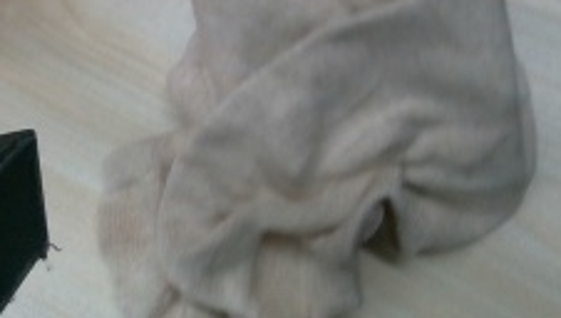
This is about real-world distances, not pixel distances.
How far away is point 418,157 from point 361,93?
0.085 feet

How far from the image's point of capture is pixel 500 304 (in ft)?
0.562

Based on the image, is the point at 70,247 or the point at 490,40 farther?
the point at 70,247

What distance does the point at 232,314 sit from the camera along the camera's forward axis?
17.4cm

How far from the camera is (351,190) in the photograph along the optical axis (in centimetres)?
16.4

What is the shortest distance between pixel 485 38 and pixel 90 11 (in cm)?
13.8

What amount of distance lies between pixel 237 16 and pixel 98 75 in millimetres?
58

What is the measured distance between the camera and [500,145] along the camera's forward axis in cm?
16.5

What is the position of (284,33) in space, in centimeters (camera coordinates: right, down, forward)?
(0.1, -4.0, 17.0)

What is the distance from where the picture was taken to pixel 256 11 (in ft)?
0.558

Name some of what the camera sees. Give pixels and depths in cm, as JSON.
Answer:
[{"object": "sock", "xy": [328, 125], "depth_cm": 16.2}]

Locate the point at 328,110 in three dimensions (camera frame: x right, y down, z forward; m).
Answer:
(0.014, -0.015, 0.160)

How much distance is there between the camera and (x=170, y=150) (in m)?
0.184

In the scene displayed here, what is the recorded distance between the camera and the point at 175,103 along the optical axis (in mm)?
187

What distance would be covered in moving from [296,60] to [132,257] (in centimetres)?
8.5

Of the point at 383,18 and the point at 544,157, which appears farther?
the point at 544,157

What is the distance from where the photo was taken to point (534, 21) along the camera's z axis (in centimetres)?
18.5
